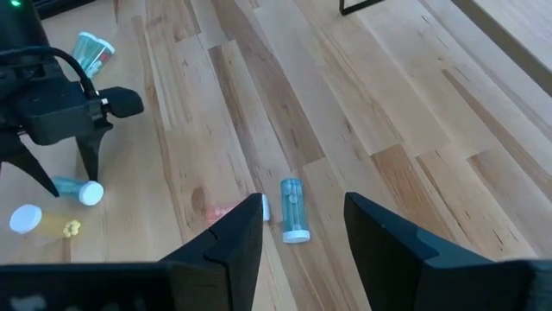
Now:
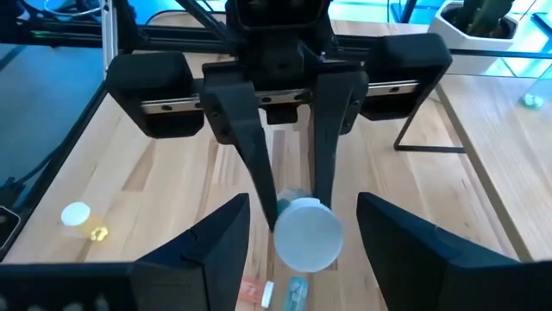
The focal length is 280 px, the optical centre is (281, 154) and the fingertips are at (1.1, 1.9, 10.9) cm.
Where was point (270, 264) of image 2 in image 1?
[256, 180]
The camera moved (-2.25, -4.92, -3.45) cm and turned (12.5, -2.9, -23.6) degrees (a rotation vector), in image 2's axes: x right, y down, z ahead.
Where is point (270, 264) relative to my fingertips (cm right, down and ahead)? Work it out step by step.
Same point in image 1: (256, 180)
Lens distortion: small
Without the rotation = (256, 180) rotated by (-12.5, 2.9, 23.6) degrees = (248, 232)
Shift in y = 232 - 264 = -32 px
Pixels from centre = 232 - 154 = 78 px
Depth = (focal length * move down - pixels from centre * move ahead) / shift = (280 * (-4.92) - 78 * (-3.45)) / (-32) = (-1377.6 - (-269.1)) / (-32) = -1108.5 / (-32) = 34.6 cm
Right of the camera = (x - centre x) * depth / focal length = (270 - 281) * 34.6 / 280 = -1.4 cm
Down from the camera = (y - centre y) * depth / focal length = (264 - 154) * 34.6 / 280 = 13.6 cm
Offset = (right, down, depth) - fingertips = (-1.4, 13.6, 34.6) - (1.1, 1.9, 10.9) = (-2.5, 11.7, 23.7) cm
Would closing now pinch that exact spot? no
